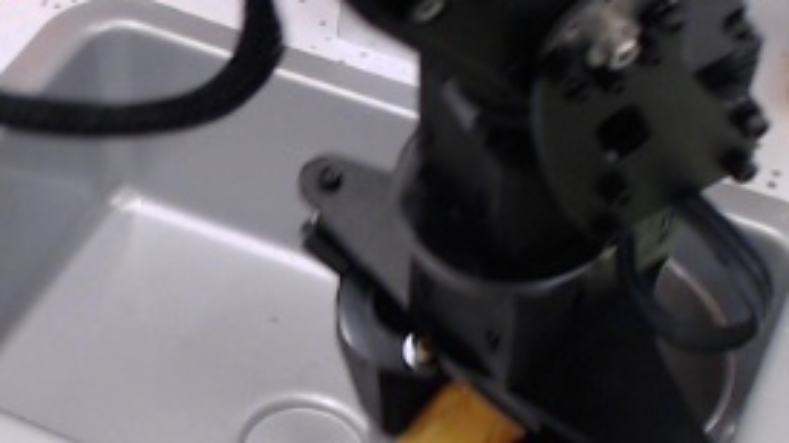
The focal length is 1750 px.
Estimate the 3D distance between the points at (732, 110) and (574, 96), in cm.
4.2
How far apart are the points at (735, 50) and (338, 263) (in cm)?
12.0
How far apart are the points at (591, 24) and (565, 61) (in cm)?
0.6
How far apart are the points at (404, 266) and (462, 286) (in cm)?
5.2
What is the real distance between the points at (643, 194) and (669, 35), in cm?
4.1
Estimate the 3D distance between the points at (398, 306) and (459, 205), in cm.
7.0
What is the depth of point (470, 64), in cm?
22.8
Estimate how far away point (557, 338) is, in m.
0.323
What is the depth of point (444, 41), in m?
0.221
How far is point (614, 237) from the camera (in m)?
0.279
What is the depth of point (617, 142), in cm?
27.0
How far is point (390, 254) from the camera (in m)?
0.347
